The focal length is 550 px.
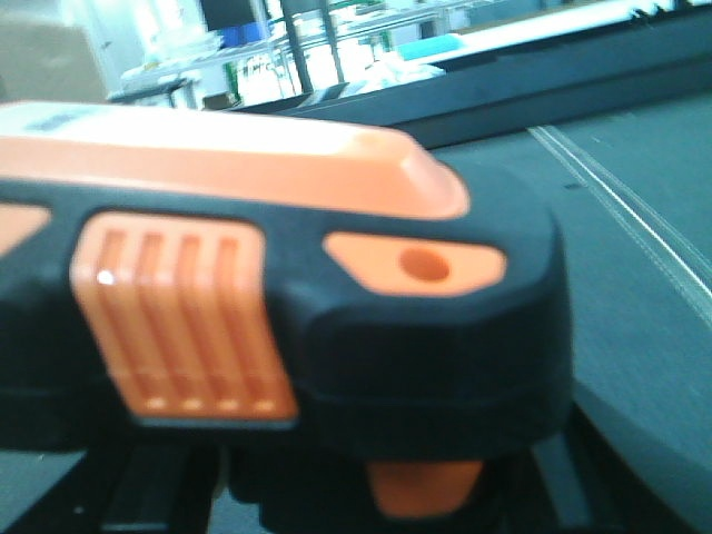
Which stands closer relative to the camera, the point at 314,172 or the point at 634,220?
the point at 314,172

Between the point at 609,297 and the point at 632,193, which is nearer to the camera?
the point at 609,297

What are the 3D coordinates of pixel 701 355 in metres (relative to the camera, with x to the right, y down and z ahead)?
(0.170, 0.051, 0.269)

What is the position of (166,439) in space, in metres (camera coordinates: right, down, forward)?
(-0.023, 0.023, 0.069)

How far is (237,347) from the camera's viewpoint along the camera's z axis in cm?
6.2

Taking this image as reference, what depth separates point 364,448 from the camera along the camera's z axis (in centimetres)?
6.5

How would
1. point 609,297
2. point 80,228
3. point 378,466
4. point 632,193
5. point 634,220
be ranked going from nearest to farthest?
point 80,228
point 378,466
point 609,297
point 634,220
point 632,193

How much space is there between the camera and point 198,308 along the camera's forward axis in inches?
2.37

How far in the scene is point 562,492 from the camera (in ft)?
0.25

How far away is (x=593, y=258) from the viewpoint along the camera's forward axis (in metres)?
0.37

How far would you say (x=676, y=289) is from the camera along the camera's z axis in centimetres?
32.1

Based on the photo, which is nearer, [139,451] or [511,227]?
[511,227]

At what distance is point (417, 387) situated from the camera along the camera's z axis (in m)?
0.06

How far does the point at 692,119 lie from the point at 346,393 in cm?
65.2

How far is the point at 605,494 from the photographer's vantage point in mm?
75

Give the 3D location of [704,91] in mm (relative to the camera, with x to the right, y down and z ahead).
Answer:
(417, -190, 653)

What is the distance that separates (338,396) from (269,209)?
2.3 cm

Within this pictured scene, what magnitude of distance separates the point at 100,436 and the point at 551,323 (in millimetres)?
56

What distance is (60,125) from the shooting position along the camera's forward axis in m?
0.08

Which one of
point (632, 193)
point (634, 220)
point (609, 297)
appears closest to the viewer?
point (609, 297)

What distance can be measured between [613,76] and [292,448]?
0.70 metres

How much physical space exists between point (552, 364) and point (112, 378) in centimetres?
5.1
